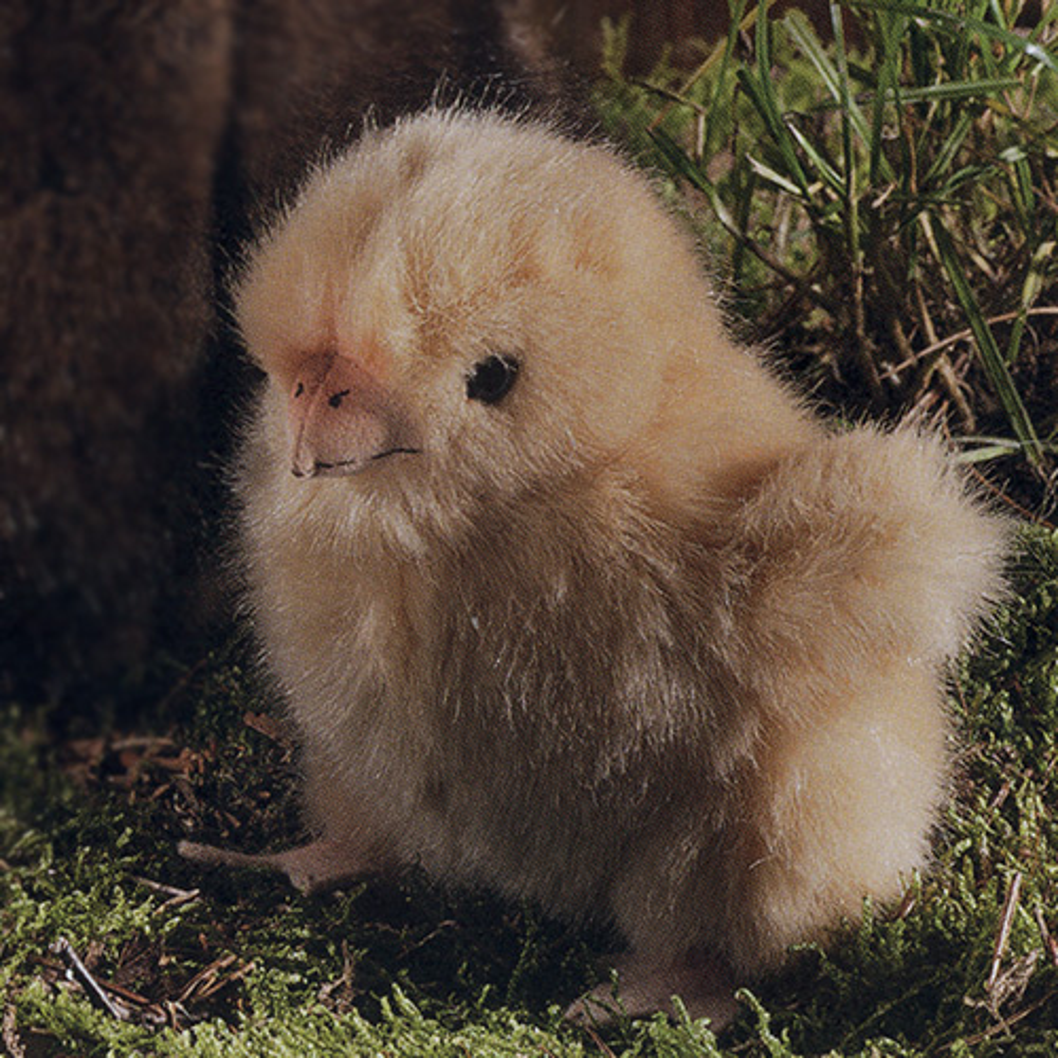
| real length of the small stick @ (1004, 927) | 16 millimetres. |
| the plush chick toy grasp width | 109 millimetres. |
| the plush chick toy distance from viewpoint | 251 millimetres. |
